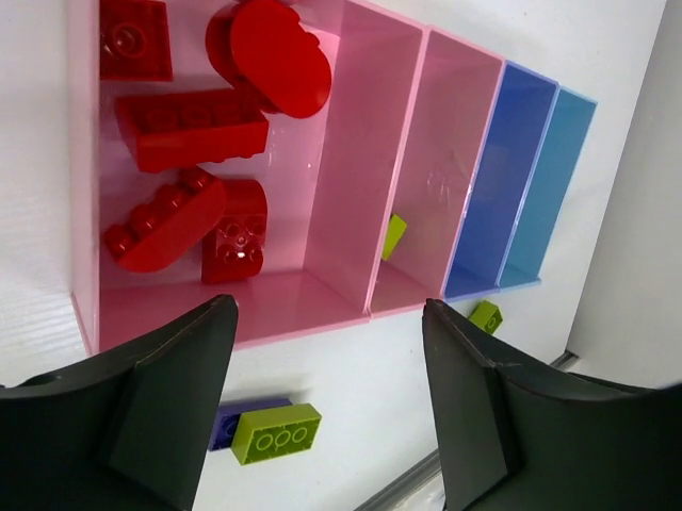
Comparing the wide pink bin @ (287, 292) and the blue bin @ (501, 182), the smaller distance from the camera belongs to the wide pink bin.
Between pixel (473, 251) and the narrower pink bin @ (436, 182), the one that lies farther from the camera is pixel (473, 251).
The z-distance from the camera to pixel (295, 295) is 10.4 inches.
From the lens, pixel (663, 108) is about 23.9 inches away.
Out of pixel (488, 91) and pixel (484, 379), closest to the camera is pixel (484, 379).
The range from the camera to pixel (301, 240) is 11.6 inches.
